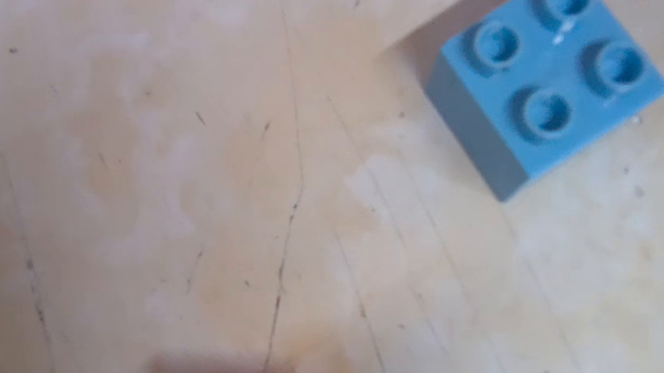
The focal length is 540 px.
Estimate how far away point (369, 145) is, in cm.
13.0
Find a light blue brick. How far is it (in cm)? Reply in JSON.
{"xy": [547, 72], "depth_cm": 10.8}
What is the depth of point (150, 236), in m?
0.13
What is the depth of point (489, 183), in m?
0.12
